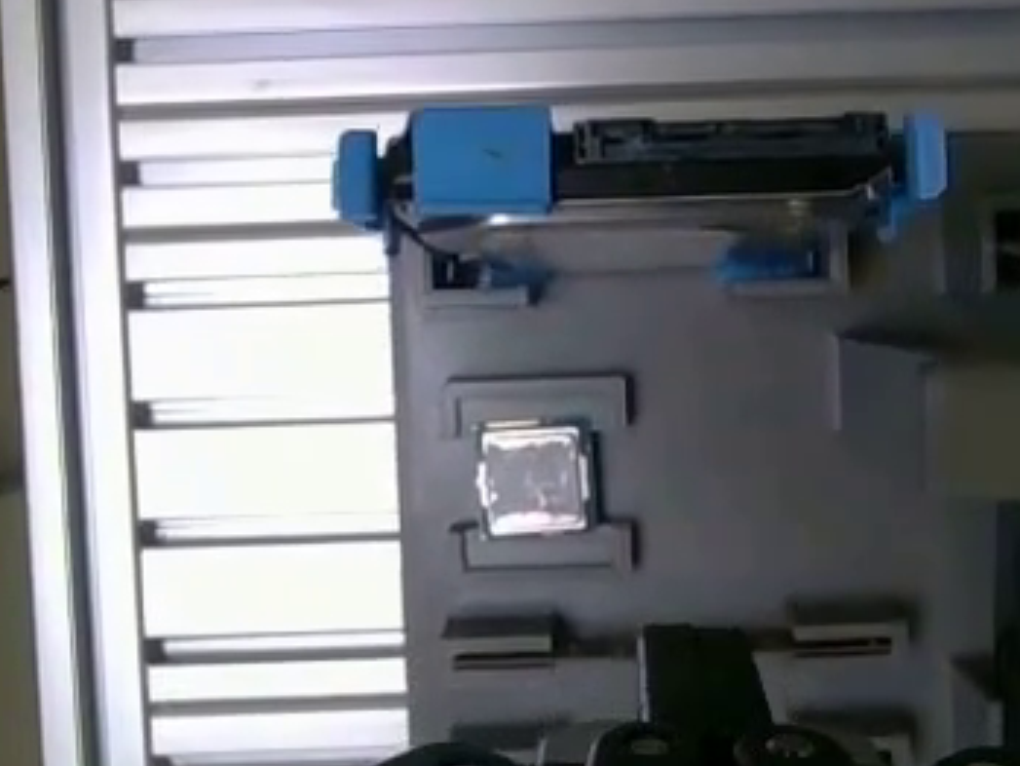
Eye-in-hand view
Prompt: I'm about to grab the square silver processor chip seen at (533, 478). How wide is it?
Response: 3.5 cm.

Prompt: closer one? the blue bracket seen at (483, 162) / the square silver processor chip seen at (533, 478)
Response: The blue bracket.

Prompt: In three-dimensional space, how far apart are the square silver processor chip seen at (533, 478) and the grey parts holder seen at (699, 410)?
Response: 5.7 cm.

